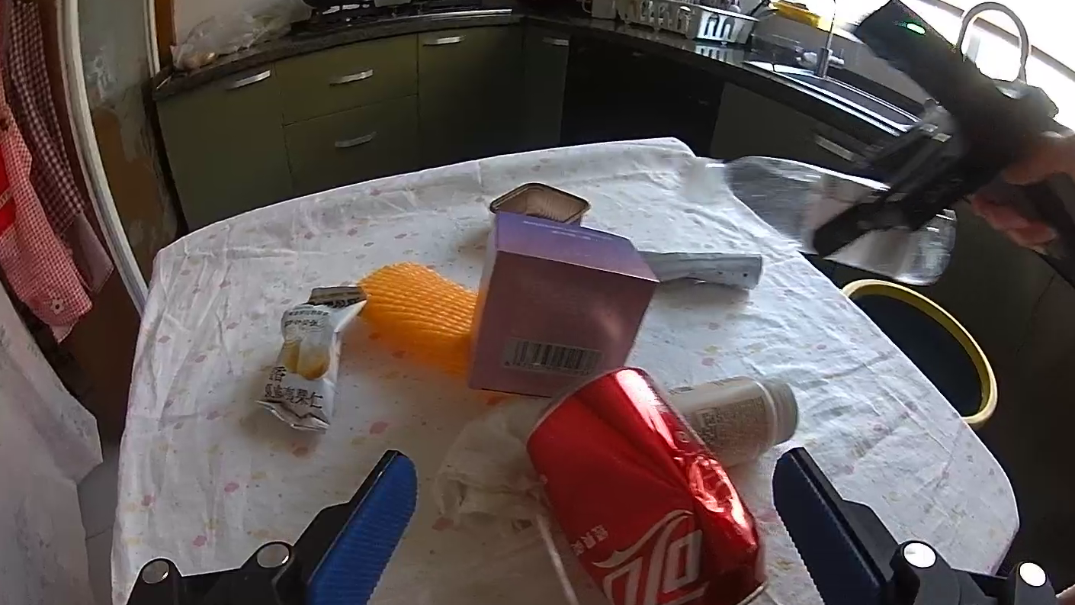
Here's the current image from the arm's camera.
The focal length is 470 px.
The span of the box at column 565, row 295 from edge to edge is 0.077 metres.
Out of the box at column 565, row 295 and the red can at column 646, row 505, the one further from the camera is the box.
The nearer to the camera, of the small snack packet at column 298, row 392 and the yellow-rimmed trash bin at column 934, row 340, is the small snack packet.
